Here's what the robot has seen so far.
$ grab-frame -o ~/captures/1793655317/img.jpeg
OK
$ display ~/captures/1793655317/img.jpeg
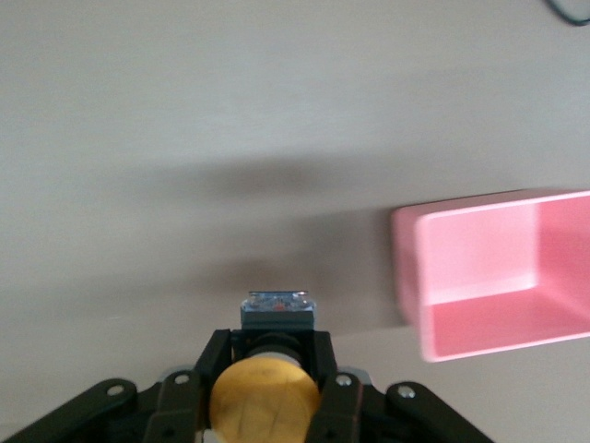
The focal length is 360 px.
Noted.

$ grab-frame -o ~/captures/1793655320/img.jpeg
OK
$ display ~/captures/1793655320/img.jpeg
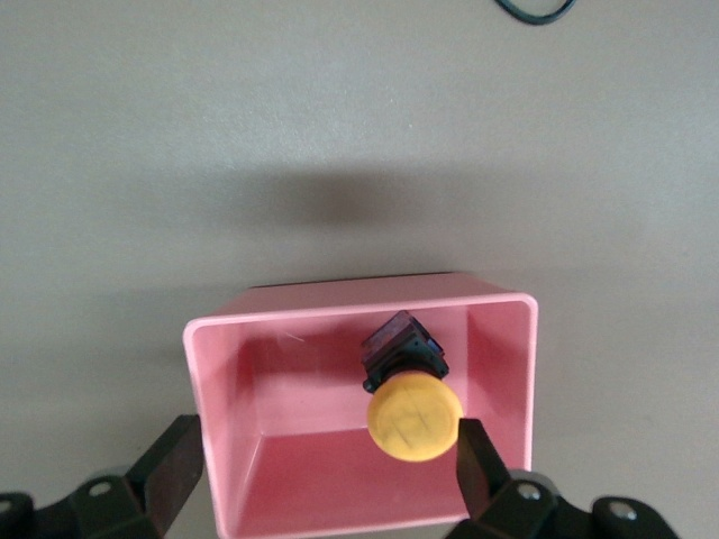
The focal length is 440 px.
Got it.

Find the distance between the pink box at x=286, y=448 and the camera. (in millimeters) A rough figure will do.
255 millimeters

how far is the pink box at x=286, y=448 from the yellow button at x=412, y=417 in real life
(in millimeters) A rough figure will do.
113 millimeters

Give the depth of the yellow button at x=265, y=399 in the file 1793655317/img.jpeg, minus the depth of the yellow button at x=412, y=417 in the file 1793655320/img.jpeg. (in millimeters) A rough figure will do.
-58 millimeters

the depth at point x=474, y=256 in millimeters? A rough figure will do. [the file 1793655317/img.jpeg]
320 millimeters

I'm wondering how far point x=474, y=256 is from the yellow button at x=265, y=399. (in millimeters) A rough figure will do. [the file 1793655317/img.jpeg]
267 millimeters

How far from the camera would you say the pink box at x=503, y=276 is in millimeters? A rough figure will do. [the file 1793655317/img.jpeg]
326 millimeters

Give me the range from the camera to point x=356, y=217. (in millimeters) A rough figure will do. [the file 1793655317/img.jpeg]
306 millimeters

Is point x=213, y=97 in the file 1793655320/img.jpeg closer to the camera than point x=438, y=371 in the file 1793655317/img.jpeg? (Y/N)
Y

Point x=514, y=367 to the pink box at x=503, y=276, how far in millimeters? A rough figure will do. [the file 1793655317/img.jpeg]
97 millimeters

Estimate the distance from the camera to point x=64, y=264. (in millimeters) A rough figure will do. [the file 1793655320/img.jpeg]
234 millimeters

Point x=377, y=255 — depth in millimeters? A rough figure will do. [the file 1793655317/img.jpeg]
313 millimeters

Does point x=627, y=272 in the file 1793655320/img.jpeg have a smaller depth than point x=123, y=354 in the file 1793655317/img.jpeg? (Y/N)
Y

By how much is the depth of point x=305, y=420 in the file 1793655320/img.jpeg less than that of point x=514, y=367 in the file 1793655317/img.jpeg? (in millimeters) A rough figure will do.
83 millimeters

